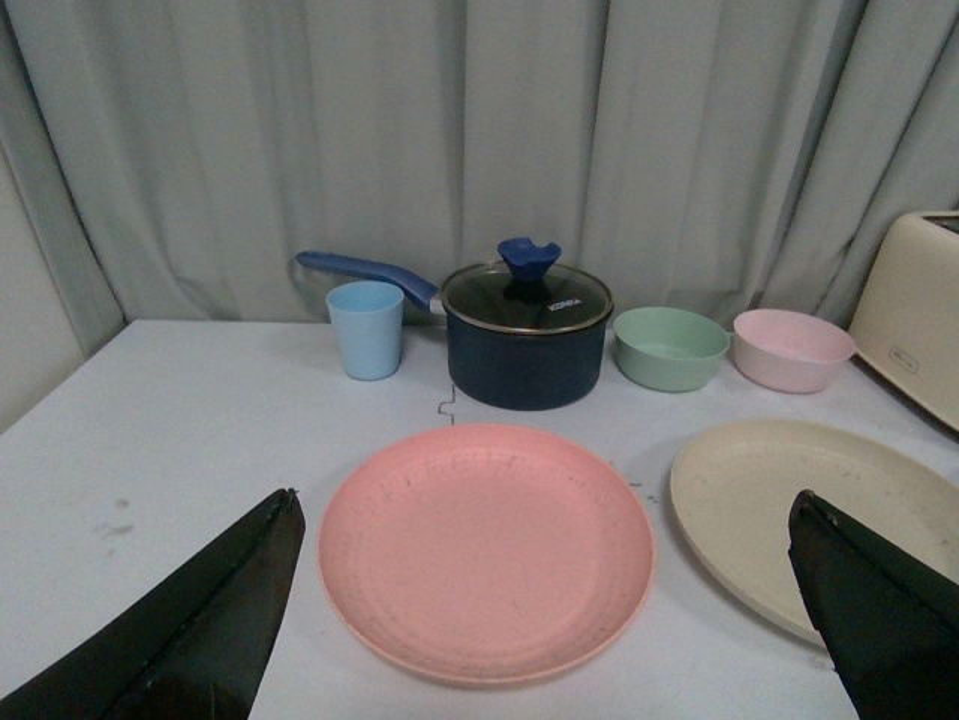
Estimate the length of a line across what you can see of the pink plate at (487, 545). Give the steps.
Physical size ≈ 22.0 cm
Opposite edges: (318, 555), (654, 555)
Size in pixels = 654 - 318 = 336 px
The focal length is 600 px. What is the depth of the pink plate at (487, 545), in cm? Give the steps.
Depth = focal length × physical size / size in pixels = 600 × 22.0 / 336 = 39.3 cm
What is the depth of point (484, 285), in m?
0.590
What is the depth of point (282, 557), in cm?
9.2
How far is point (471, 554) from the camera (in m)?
0.421
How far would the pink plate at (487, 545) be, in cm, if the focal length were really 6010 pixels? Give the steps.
Depth = focal length × physical size / size in pixels = 6010 × 22.0 / 336 = 393.5 cm
